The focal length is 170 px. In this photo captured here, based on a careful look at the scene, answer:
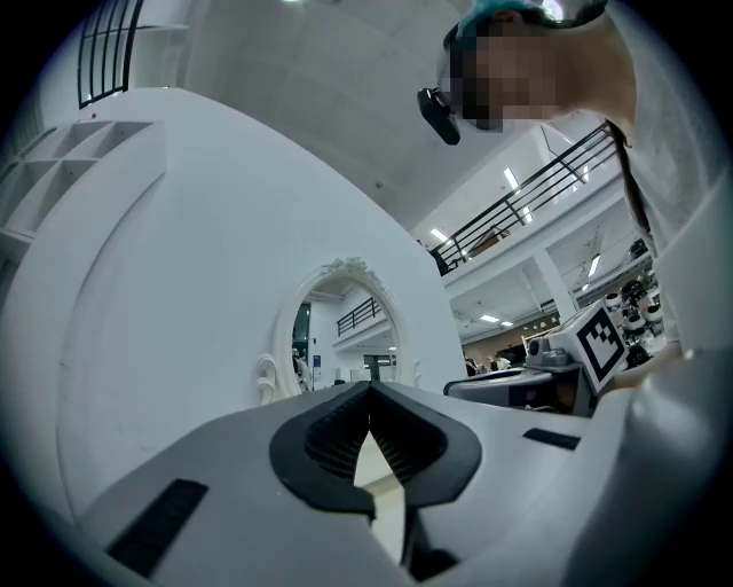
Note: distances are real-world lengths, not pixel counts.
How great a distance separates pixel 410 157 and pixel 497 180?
2346 millimetres

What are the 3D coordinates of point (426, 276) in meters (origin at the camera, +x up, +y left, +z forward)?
(0.130, -0.436, 1.201)

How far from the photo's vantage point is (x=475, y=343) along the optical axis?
21.203 feet

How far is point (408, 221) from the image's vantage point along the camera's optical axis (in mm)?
4907

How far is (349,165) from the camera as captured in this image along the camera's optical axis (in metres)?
3.675

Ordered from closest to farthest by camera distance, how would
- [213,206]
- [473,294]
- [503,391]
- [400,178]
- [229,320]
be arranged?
[503,391]
[229,320]
[213,206]
[473,294]
[400,178]

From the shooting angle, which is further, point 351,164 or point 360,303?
point 351,164

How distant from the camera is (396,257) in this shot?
107.1cm

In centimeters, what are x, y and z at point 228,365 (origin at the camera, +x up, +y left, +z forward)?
(-19.2, 37.6, 38.0)

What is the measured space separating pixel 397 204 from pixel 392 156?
1.330 m

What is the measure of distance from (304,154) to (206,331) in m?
1.366

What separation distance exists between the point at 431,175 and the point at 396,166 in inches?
35.42

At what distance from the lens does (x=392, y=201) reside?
445.7 cm

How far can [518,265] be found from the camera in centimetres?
233.6

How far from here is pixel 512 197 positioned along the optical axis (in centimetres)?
257.1

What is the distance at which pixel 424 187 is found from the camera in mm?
3994

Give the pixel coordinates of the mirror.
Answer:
(333, 334)

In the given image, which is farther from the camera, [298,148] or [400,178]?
[400,178]
